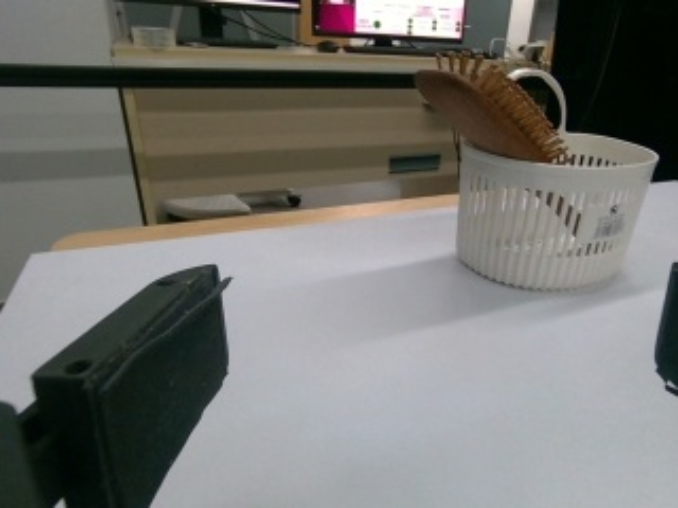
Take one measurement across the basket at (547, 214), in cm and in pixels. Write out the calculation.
True span ≈ 14.3 cm
Opposite edges: (463, 157), (637, 217)
Span in the image = sqrt((637 - 463)^2 + (217 - 157)^2) = 184 px
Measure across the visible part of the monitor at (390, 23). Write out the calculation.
True span ≈ 61.7 cm
Opposite edges: (312, 23), (465, 23)
Span in the image = 465 - 312 = 153 px
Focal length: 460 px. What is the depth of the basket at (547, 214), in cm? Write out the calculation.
Distance from the camera = focal length * true span / span in the image = 460 * 14.3 / 184 = 35.8 cm
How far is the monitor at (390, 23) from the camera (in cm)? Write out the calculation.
Distance from the camera = focal length * true span / span in the image = 460 * 61.7 / 153 = 185.5 cm
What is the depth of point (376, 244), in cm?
43.0
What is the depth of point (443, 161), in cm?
173.7
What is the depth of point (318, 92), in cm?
142.3
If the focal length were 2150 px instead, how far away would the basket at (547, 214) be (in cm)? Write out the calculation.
Distance from the camera = focal length * true span / span in the image = 2150 * 14.3 / 184 = 167.1 cm
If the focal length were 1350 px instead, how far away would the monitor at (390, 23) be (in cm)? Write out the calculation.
Distance from the camera = focal length * true span / span in the image = 1350 * 61.7 / 153 = 544.4 cm
